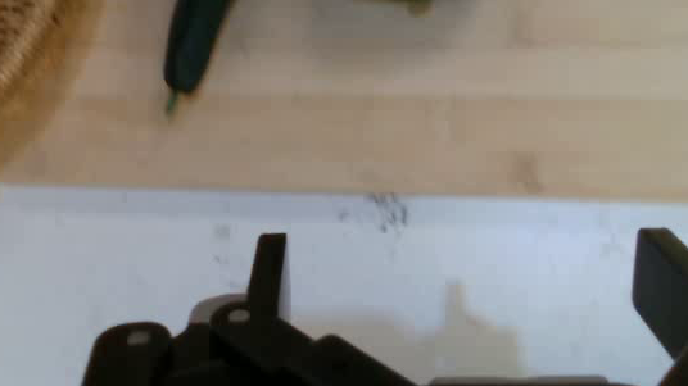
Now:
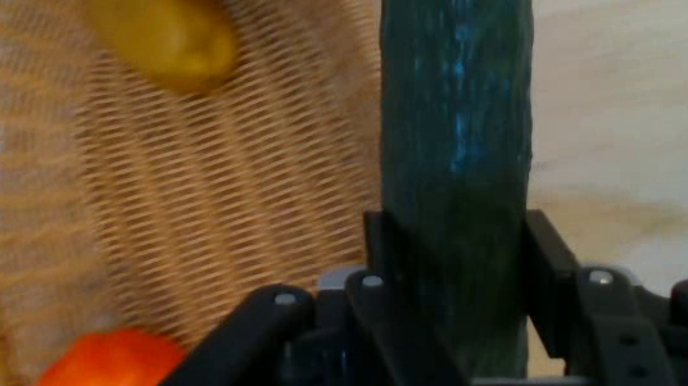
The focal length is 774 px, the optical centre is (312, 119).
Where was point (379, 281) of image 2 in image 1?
on the gripper
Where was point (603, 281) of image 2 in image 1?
on the gripper
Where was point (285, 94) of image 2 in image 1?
out of view
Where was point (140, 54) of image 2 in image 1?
out of view
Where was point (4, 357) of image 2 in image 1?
out of view
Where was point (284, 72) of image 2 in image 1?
out of view
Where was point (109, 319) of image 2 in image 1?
out of view
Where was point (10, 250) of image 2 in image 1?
out of view
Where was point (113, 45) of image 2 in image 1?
out of view
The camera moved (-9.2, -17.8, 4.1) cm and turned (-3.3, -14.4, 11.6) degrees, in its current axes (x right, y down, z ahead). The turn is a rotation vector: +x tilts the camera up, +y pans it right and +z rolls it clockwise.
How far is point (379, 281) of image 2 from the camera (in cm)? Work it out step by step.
Same point in image 1: it moves with the camera, so can't triangulate
Depth by eye ≈ 13.6 cm
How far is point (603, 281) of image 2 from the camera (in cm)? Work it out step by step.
Same point in image 1: it moves with the camera, so can't triangulate
Depth by eye ≈ 13.7 cm
